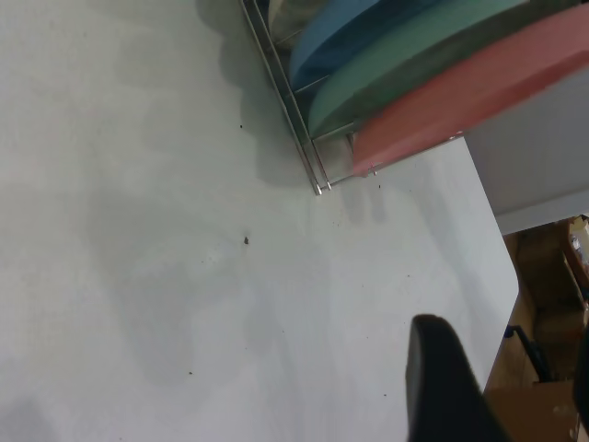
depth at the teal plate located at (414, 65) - 29.6 cm
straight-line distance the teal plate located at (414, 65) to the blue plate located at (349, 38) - 4.4 cm
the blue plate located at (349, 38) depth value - 31.7 cm
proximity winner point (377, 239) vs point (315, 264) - Point (315, 264)
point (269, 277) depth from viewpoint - 33.7 cm
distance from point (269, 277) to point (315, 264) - 5.1 cm
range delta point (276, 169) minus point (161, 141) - 7.6 cm
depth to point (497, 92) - 27.4 cm
